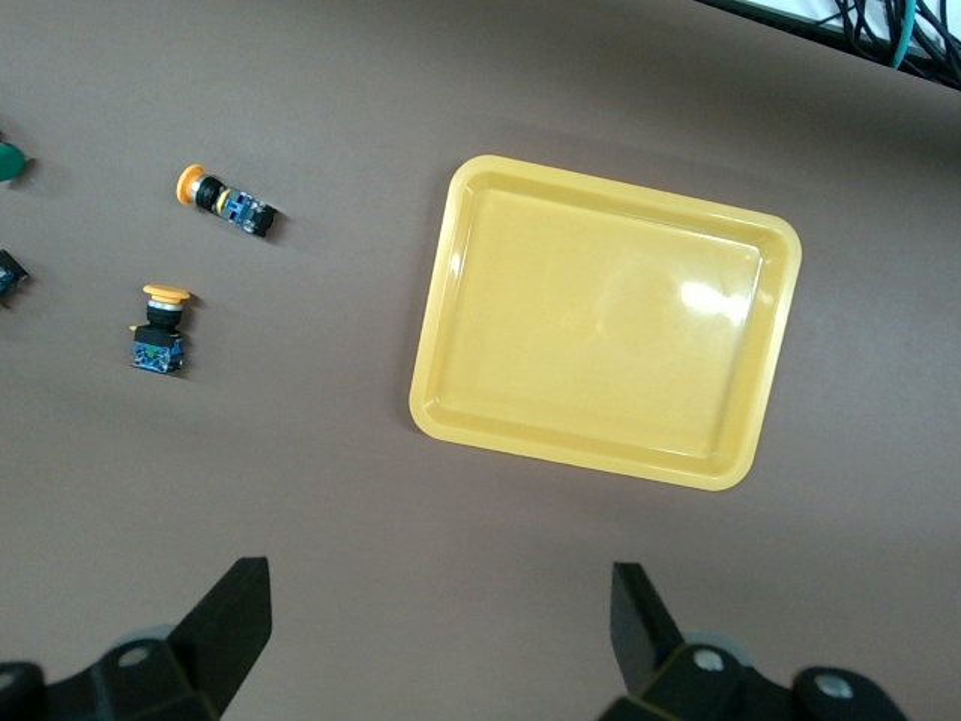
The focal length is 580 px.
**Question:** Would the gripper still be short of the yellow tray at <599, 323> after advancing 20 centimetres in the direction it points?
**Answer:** yes

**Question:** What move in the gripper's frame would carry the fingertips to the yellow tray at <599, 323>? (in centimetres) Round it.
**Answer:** You'd move 13 centimetres right, 5 centimetres up and 41 centimetres forward.

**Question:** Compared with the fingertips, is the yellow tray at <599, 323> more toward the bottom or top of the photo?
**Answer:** The yellow tray at <599, 323> is closer to the top edge than the fingertips.

